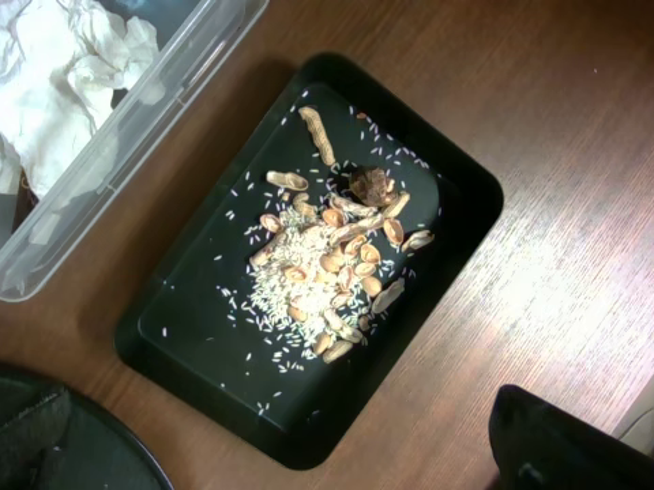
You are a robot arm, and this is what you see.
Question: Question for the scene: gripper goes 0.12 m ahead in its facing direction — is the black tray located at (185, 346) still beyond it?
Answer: Yes.

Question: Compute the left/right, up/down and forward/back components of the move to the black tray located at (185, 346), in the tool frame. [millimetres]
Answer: It's 75 mm to the left, 152 mm down and 218 mm forward in the gripper's frame.

